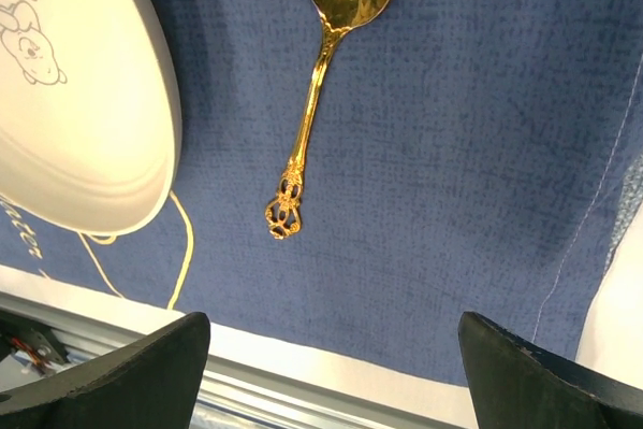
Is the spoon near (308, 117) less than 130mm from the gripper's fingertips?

Yep.

